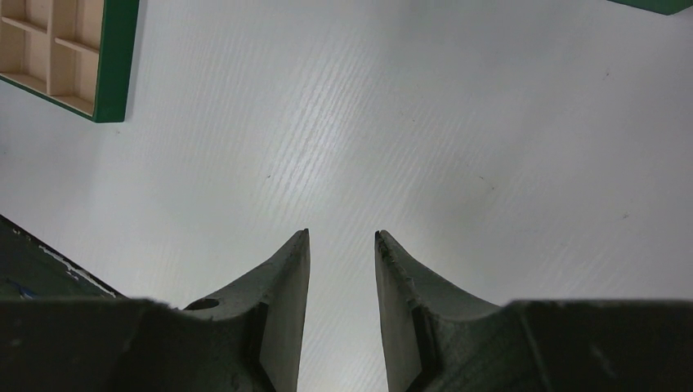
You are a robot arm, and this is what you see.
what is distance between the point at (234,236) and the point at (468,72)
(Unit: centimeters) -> 19.4 centimeters
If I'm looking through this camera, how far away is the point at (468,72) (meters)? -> 0.194 meters
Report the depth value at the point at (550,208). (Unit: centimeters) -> 19.7 centimeters
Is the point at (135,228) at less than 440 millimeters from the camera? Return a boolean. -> True
